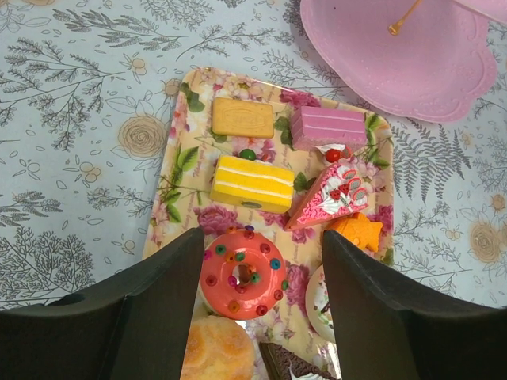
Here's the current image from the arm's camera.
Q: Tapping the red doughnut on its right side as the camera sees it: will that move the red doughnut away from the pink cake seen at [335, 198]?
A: yes
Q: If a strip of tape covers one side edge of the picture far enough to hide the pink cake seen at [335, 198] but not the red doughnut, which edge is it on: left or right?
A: right
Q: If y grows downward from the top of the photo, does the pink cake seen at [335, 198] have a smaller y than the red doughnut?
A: yes
